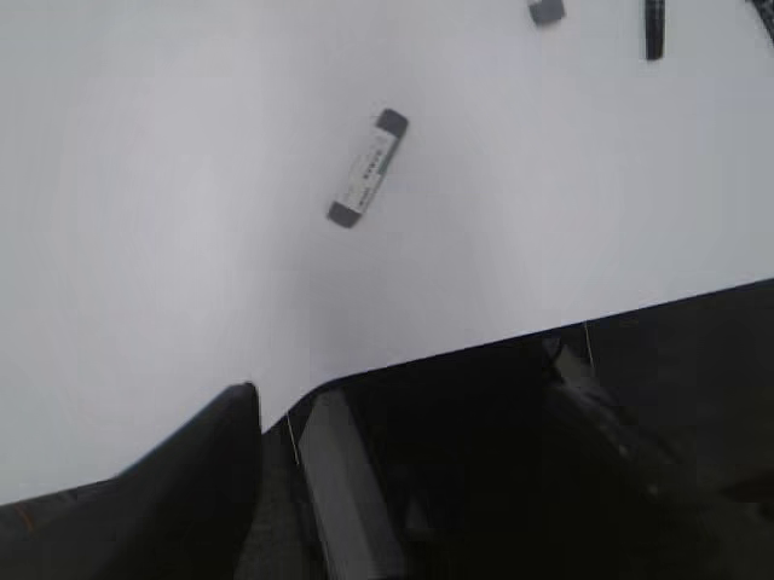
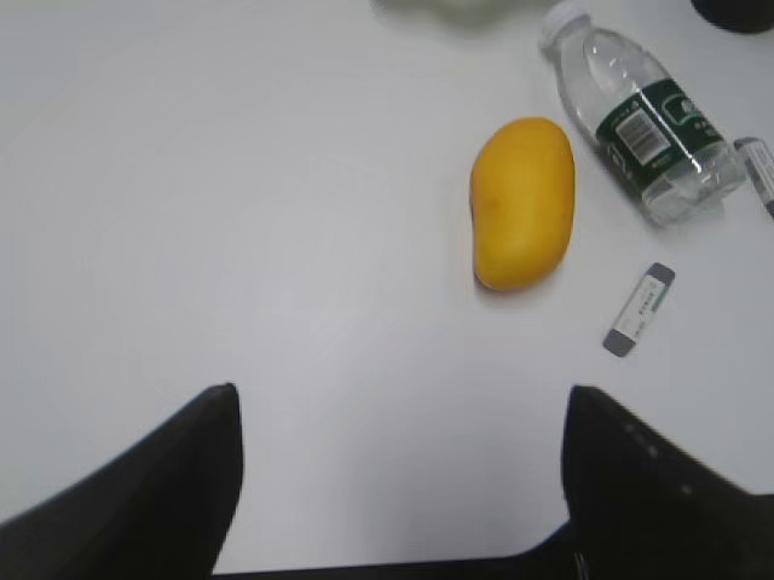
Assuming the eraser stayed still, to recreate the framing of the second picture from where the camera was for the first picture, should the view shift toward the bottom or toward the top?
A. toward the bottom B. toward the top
B. toward the top
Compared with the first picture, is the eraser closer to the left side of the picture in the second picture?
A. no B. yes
A. no
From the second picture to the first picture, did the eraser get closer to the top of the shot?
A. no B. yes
B. yes
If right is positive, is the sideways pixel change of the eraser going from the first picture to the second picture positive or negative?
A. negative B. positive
B. positive
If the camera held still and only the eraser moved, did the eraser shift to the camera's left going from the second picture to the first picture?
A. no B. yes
B. yes
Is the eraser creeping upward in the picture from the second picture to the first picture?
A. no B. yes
B. yes
